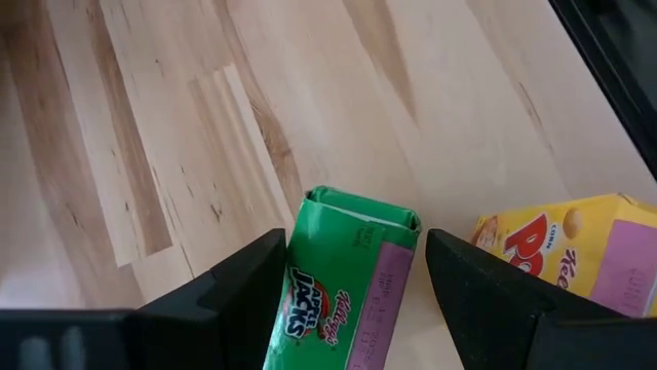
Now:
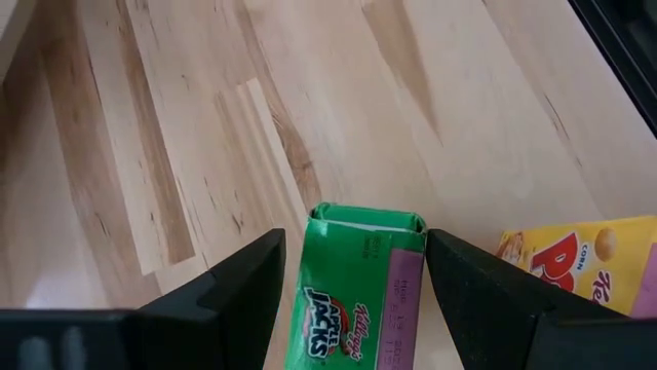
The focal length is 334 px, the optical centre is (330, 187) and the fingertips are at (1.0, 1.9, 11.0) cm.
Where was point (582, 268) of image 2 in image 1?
[551, 247]
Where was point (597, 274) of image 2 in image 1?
[565, 252]
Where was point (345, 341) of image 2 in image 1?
[322, 325]
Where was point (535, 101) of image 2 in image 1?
[511, 91]
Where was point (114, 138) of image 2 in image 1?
[84, 126]
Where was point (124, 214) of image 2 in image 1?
[97, 204]
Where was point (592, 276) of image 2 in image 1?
[560, 254]
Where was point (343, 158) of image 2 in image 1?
[323, 147]
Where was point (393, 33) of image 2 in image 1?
[374, 25]
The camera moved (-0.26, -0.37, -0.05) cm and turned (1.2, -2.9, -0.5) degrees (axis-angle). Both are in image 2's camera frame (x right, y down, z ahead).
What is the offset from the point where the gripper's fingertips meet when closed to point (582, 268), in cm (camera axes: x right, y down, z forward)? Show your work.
Same point in image 1: (551, 247)
Lens distortion: small
With the camera's turn undone = (551, 247) rotated by (-1.2, 2.9, 0.5) degrees = (577, 259)
Parallax in y = 259 - 268 = -9 px, too small to triangulate
Depth by eye ≈ 12.5 cm
Right of the camera ≈ 9.6 cm
Down from the camera ≈ 3.1 cm
From the fingertips = (right, down, depth) - fingertips = (9.6, 3.1, 12.5) - (1.0, 1.9, 11.0) = (8.6, 1.2, 1.5) cm
Between the fingers? no
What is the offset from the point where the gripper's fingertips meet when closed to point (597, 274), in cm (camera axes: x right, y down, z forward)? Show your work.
Same point in image 1: (565, 252)
Lens distortion: small
With the camera's turn undone = (565, 252) rotated by (-1.2, 2.9, 0.5) degrees = (592, 264)
Parallax in y = 264 - 274 = -10 px
Pixels from centre = 264 - 187 = 77 px
Depth = (focal length * move down - pixels from centre * move ahead) / parallax = (334 * (-0.37) - 77 * (-0.05)) / (-10) = (-123.58 - (-3.85)) / (-10) = -119.73 / (-10) = 12.0 cm
Right of the camera ≈ 9.8 cm
Down from the camera ≈ 3.2 cm
From the fingertips = (right, down, depth) - fingertips = (9.8, 3.2, 12.0) - (1.0, 1.9, 11.0) = (8.8, 1.3, 1.0) cm
Between the fingers? no
